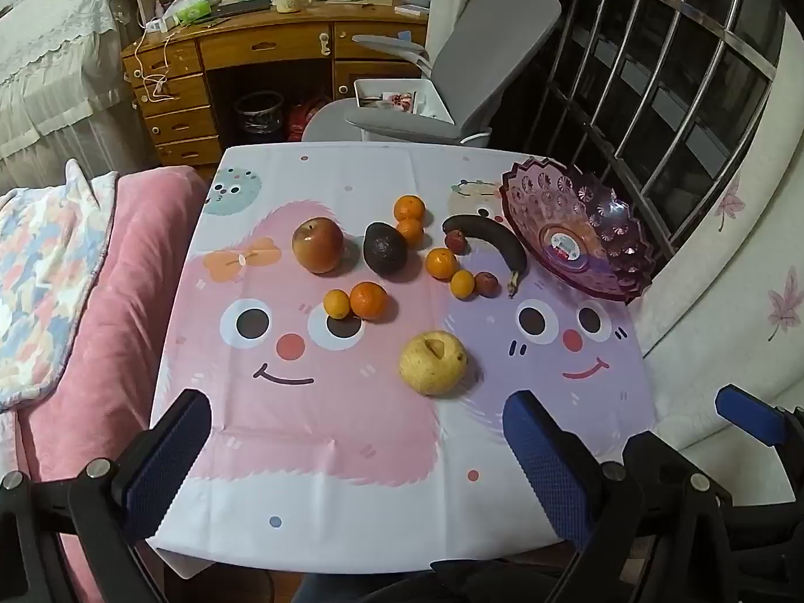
> I'd like to know the distance between the red apple located at [318, 244] and the wooden desk located at [263, 51].
About 104.9cm
> Which is farther from the spot the photo was taken from, the grey office chair located at [471, 69] or the blackened banana located at [491, 240]?
The grey office chair
> Any idea how wide the dark avocado located at [384, 248] is?
About 5.6cm
> Determine whether the red apple located at [318, 244] is narrower than 4cm. Answer yes or no.
No
> Estimate how far from the lens the cartoon cloth located at [332, 440] is.
About 35.3cm
